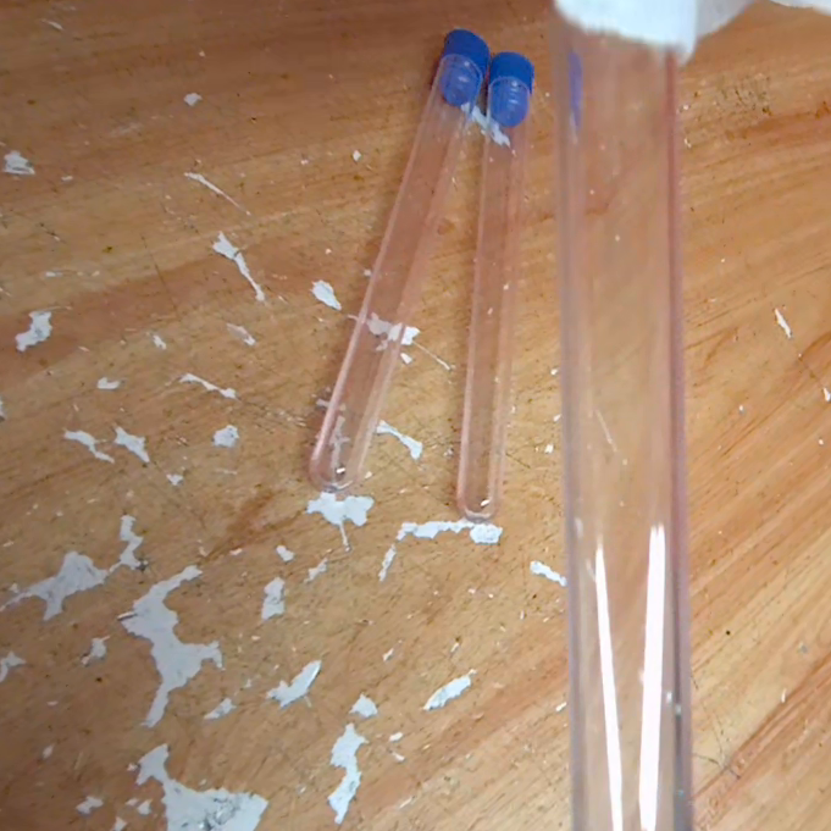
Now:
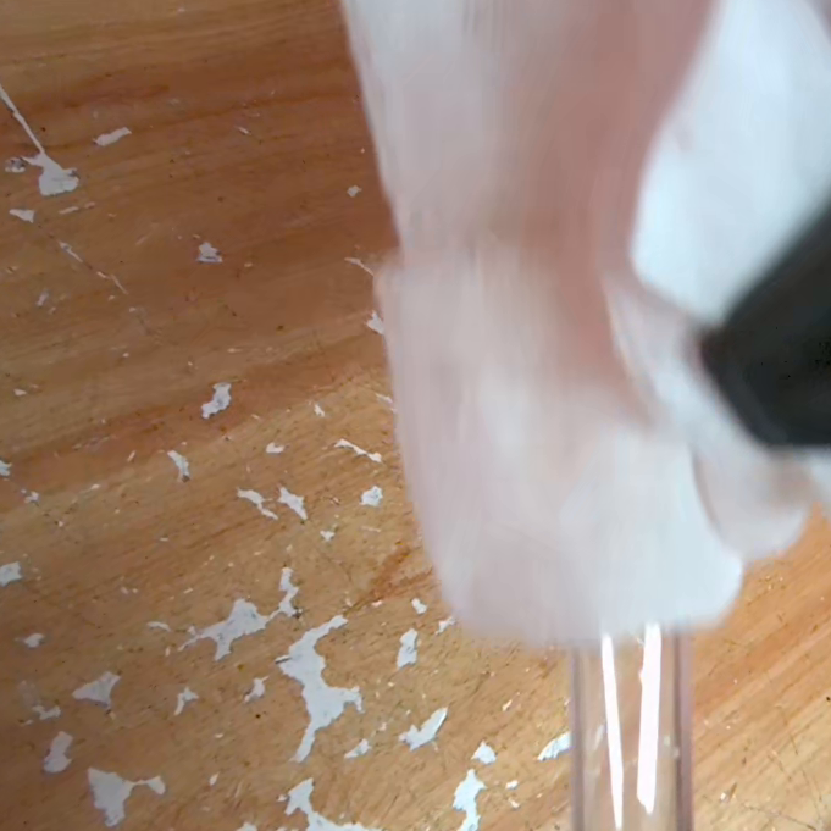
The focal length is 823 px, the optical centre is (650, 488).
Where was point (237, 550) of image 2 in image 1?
[66, 498]
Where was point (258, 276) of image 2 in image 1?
[80, 191]
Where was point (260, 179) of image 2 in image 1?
[78, 82]
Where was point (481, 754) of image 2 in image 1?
[360, 707]
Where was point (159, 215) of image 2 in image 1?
out of view
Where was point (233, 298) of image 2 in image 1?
[50, 215]
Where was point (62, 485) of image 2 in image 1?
out of view
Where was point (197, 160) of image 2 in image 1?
out of view
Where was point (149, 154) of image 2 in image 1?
out of view
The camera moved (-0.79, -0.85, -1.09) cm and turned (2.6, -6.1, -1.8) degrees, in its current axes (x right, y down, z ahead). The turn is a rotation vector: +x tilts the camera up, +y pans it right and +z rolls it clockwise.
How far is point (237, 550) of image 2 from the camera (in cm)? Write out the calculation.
Same point in image 1: (66, 498)
Lens distortion: small
With the camera's turn undone = (66, 498) rotated by (-2.6, 6.1, 1.8) degrees = (188, 518)
Shift in x = 188 - 237 = -49 px
Pixels from centre = 188 - 650 = -462 px
Depth = (focal length * move right - pixels from centre * move ahead) / shift = (823 * (-0.79) - (-462) * (-1.09)) / (-49) = (-650.17 - 503.58) / (-49) = -1153.75 / (-49) = 23.5 cm
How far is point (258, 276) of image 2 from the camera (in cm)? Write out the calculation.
Same point in image 1: (80, 191)
Lens distortion: small, but non-square pixels can throw off triangulation
Depth by eye: about 25.4 cm
